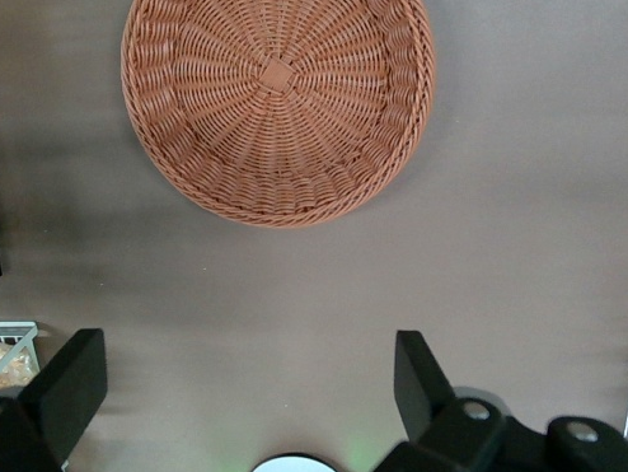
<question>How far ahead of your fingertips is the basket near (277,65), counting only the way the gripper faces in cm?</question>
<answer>35.0 cm</answer>
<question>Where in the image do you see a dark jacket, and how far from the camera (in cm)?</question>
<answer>No dark jacket in view, so I can't say.</answer>
